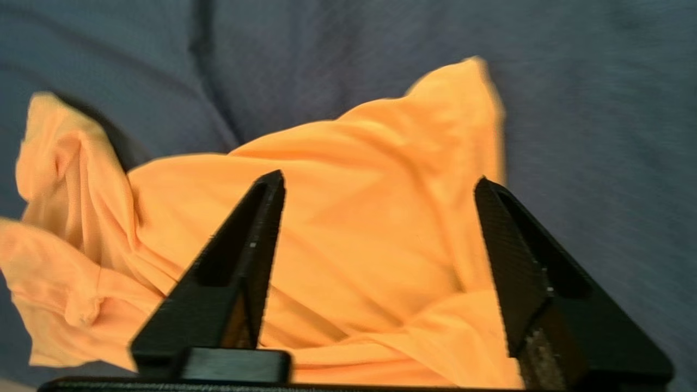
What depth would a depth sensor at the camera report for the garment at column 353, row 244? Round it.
22 centimetres

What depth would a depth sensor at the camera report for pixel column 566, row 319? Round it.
7 centimetres

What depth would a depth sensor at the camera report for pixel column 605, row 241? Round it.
18 centimetres

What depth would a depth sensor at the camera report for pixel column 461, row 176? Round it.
19 centimetres

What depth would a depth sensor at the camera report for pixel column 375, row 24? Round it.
22 centimetres

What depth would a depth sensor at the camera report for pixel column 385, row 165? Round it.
21 centimetres

